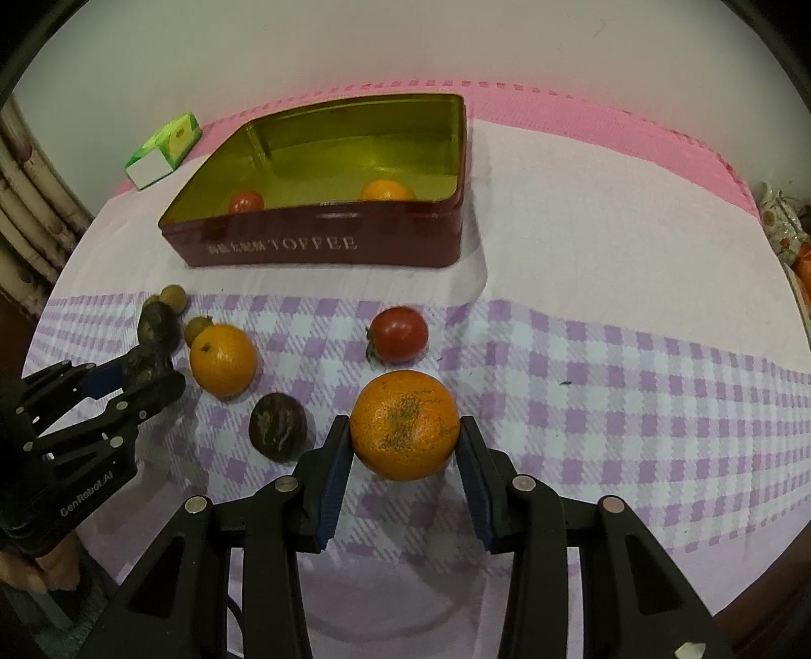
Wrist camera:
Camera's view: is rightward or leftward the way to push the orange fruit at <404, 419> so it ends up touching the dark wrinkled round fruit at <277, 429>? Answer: leftward
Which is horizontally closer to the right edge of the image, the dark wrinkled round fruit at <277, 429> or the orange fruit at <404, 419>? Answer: the orange fruit
